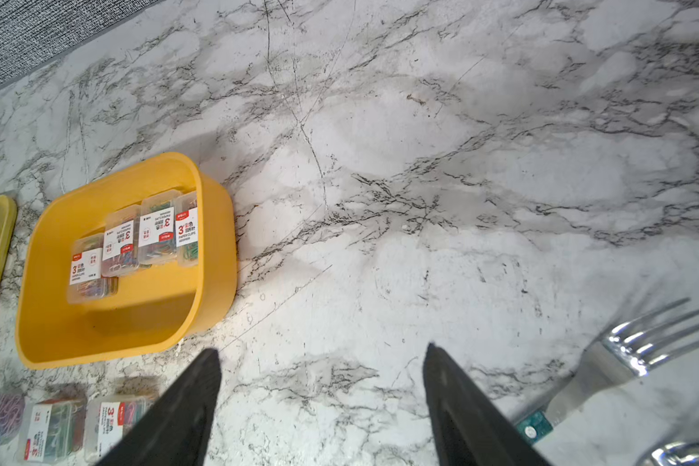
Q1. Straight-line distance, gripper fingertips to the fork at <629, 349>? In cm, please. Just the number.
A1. 21.6

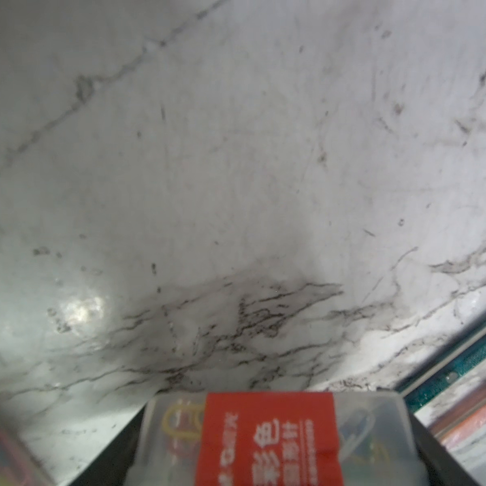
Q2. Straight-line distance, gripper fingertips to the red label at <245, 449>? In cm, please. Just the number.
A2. 3.9

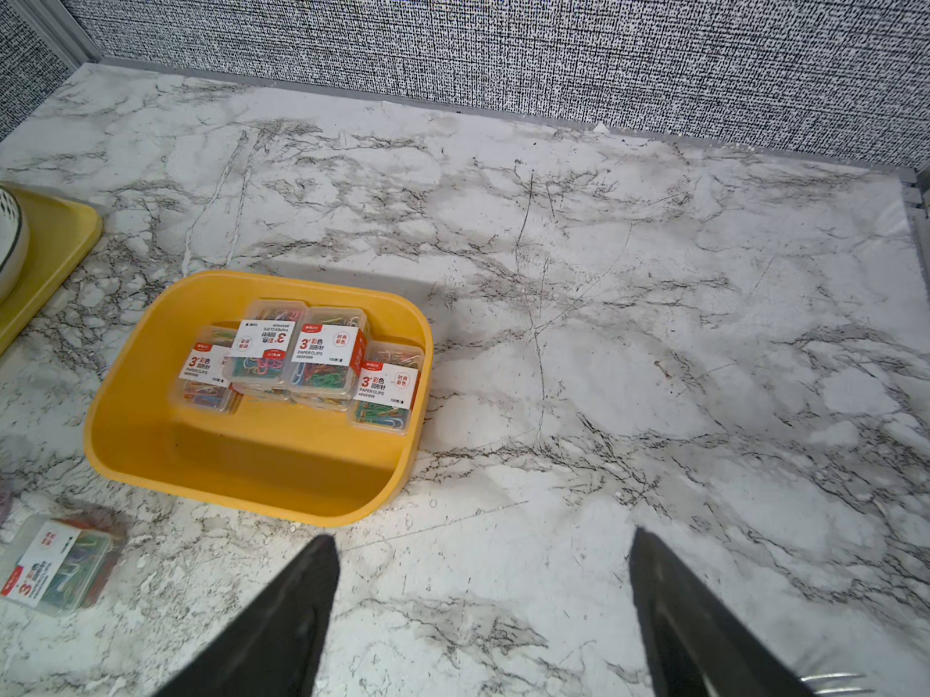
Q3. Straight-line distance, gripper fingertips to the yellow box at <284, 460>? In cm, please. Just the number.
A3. 29.2

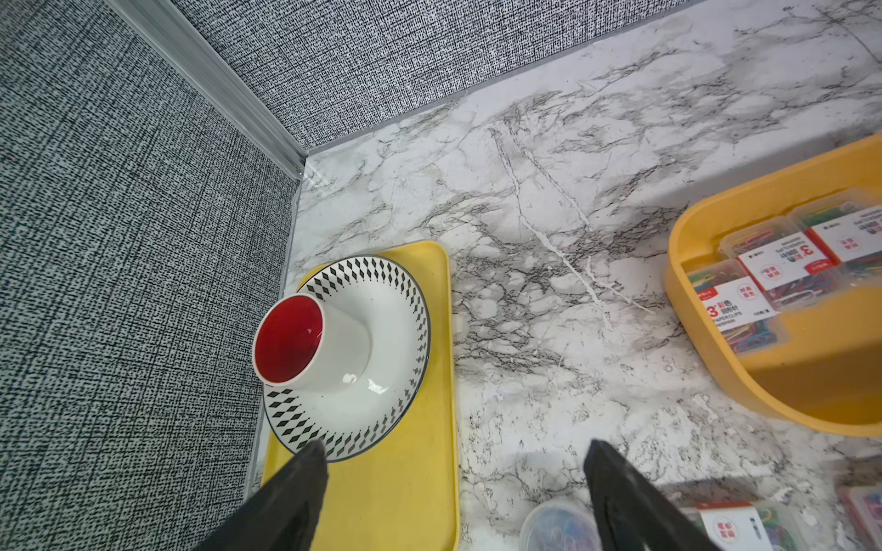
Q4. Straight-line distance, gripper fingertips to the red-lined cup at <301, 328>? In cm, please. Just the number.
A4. 27.5

